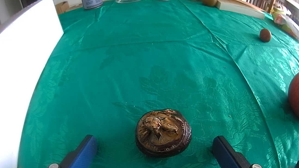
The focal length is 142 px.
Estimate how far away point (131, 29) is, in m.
0.229
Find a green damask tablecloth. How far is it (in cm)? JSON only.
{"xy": [155, 55], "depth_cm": 18.1}
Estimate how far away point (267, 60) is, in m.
0.185
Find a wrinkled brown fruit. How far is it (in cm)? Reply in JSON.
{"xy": [163, 132], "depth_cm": 9.3}
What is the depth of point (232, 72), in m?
0.162
